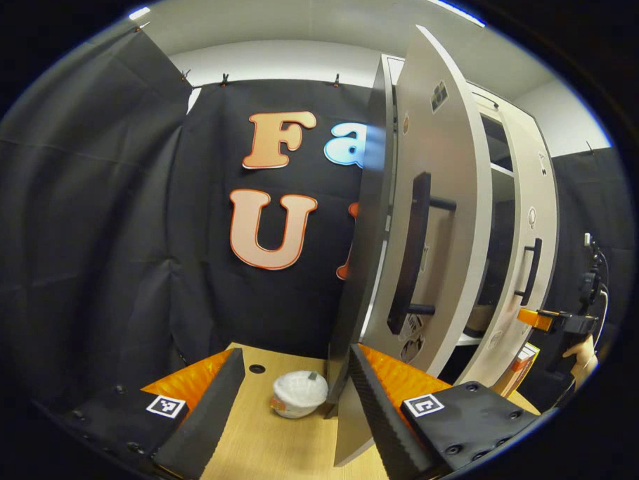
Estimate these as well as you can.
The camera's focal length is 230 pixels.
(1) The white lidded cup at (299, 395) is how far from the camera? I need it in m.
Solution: Approximately 0.412 m
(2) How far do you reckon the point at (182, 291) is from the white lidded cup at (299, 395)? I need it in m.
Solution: Approximately 0.629 m
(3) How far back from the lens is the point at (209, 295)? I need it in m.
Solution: Approximately 0.836 m
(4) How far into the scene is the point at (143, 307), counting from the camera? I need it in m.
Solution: Approximately 0.580 m
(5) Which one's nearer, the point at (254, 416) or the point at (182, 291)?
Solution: The point at (254, 416)
